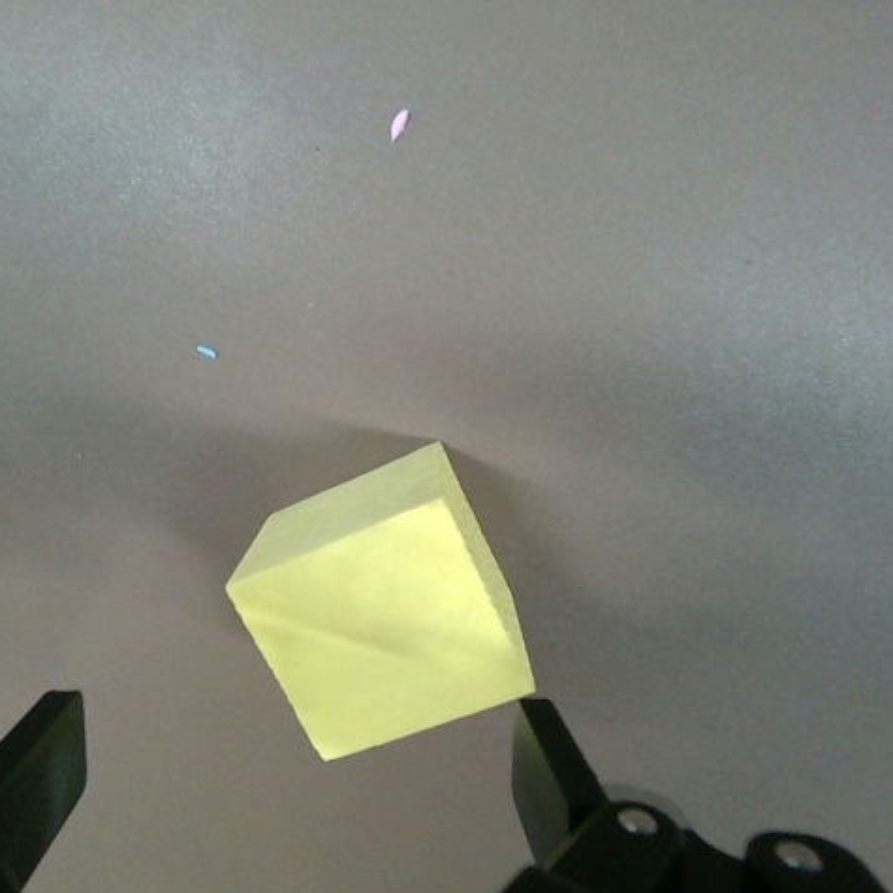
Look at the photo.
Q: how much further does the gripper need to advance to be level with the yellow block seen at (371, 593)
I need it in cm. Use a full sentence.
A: Along the tool axis, the yellow block seen at (371, 593) sits beyond the tool tip by 2.9 cm.
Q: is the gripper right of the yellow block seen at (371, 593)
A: No
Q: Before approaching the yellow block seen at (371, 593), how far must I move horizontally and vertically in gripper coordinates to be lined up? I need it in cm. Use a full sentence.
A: It's 1.7 cm right and 2.5 cm up in the gripper's frame.
